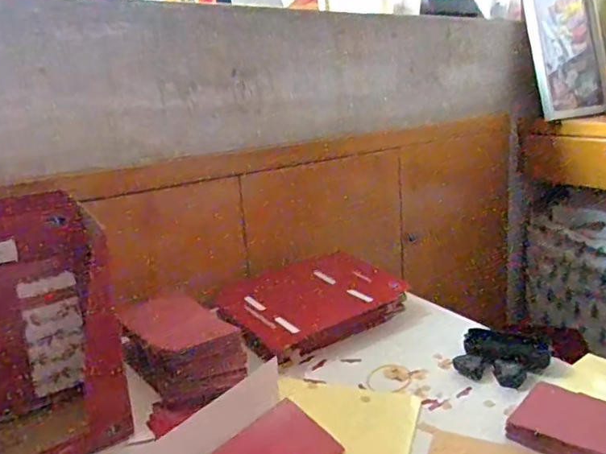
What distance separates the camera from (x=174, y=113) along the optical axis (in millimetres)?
839

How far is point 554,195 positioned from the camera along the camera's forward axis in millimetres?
1324

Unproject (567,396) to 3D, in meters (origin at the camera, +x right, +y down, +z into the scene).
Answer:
(0.317, 0.203, 0.598)

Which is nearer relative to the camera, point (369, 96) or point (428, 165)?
point (369, 96)

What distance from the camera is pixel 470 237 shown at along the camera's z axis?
4.795ft

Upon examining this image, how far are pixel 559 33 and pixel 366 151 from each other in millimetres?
942

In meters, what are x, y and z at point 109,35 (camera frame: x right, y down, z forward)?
(-0.277, -0.277, 0.745)

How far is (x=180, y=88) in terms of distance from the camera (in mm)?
831

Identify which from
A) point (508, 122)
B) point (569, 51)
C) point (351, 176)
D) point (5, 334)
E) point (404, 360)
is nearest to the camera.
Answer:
point (5, 334)

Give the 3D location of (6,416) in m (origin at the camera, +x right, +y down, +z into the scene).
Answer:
(-0.309, 0.198, 0.578)

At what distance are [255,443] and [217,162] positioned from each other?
1.675 feet

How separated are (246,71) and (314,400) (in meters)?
0.561

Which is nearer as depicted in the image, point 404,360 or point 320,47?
point 404,360

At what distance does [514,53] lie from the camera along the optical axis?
1273mm

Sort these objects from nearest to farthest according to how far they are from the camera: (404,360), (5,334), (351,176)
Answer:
(5,334)
(404,360)
(351,176)

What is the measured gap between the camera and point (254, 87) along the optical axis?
912 millimetres

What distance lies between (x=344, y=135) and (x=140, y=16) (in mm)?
448

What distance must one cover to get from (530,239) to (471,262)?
0.579ft

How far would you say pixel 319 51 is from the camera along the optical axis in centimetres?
98.1

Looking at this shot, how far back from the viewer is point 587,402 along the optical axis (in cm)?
58.8

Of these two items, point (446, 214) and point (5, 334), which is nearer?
point (5, 334)

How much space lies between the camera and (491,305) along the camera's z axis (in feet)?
4.709

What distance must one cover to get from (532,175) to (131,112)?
106.4 centimetres
